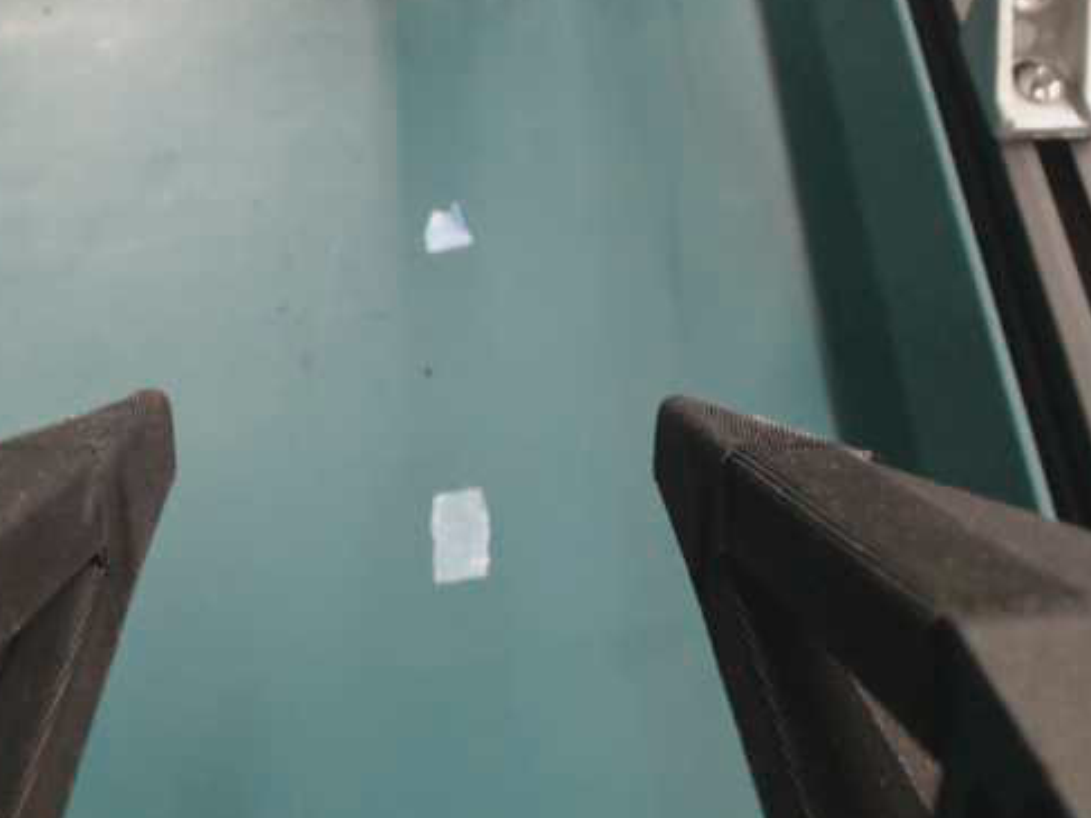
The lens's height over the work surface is 0.23 meters.
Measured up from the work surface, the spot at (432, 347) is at 0.00 meters.
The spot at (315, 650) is 0.00 meters above the work surface.
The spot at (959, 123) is 0.02 meters above the work surface.
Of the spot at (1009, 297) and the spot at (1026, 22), the spot at (1009, 297) is lower.
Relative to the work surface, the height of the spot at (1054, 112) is 0.04 meters.
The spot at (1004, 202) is 0.03 meters above the work surface.
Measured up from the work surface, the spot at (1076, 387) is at 0.04 meters.
